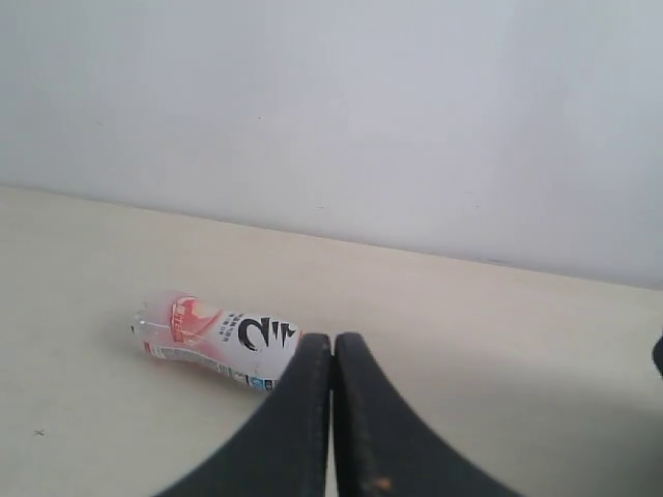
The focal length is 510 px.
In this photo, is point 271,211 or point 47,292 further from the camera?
point 271,211

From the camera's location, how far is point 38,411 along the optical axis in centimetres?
45.6

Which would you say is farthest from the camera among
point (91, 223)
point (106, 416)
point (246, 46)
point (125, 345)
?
point (91, 223)

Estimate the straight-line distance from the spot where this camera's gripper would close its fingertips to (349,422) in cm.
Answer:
3.6

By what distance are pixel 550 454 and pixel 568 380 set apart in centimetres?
9.7

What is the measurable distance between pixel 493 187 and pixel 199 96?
1.267ft

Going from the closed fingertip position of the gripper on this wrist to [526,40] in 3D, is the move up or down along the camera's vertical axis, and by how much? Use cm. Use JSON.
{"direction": "up", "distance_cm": 22.4}

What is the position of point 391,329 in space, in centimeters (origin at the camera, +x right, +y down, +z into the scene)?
(6.8, 11.4, 56.6)

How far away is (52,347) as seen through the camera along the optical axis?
519 millimetres

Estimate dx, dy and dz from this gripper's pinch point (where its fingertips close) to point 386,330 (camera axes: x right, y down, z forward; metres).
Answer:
(0.061, 0.081, 0.444)

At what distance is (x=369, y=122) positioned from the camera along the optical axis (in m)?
0.62

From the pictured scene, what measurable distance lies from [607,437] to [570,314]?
16.9 centimetres

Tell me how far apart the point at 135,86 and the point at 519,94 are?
0.47 meters

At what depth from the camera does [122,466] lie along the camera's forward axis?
417 millimetres

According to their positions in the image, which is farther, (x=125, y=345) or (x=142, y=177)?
(x=142, y=177)

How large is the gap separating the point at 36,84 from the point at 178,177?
0.710ft

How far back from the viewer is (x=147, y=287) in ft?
1.98

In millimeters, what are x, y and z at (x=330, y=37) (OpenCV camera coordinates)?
(1, -209, 566)

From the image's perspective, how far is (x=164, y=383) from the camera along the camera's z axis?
488 mm

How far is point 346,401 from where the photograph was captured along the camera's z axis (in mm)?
90

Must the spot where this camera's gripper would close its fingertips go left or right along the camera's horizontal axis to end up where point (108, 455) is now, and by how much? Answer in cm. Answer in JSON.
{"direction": "left", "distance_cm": 18.5}

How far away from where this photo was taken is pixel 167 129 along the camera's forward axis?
68.7 centimetres

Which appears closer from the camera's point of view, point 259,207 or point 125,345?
point 125,345

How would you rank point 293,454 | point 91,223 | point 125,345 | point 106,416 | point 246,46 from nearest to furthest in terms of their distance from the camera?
point 293,454 → point 106,416 → point 125,345 → point 246,46 → point 91,223

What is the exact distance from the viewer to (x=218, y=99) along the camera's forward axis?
2.114 feet

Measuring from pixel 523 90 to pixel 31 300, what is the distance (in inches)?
23.21

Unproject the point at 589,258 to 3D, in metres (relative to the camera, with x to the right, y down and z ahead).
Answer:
(0.338, 0.040, 0.670)
